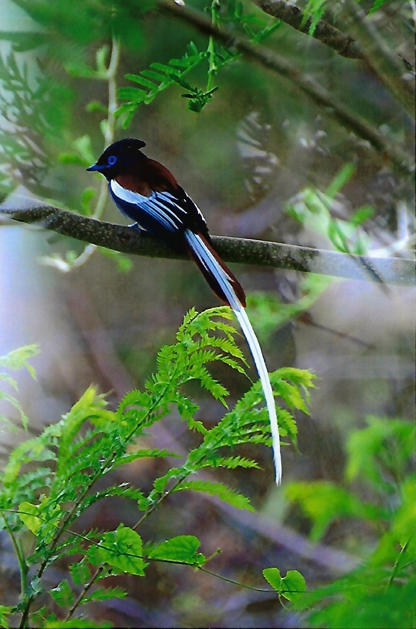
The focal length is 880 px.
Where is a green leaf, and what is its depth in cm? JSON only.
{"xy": [217, 492], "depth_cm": 70.4}
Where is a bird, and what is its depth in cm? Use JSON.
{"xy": [182, 235], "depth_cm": 73.1}
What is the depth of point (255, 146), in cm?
78.9
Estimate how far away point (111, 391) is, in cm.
71.2
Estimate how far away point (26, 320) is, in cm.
70.8
